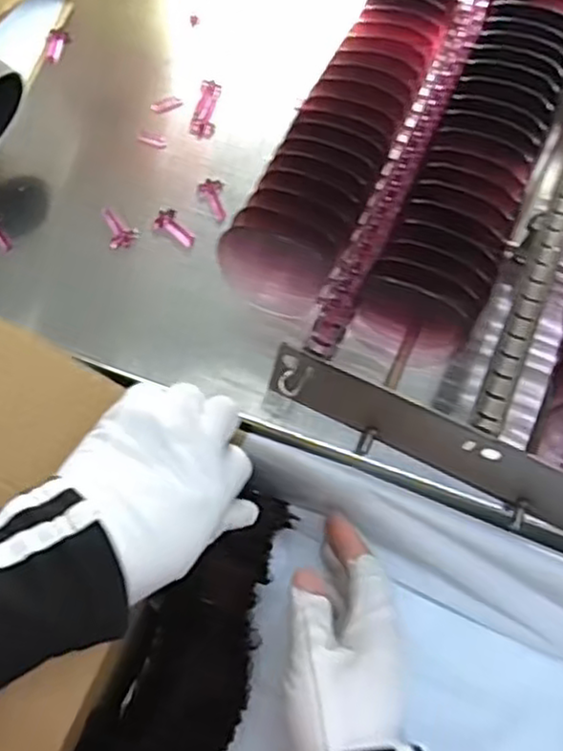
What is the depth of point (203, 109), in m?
0.496
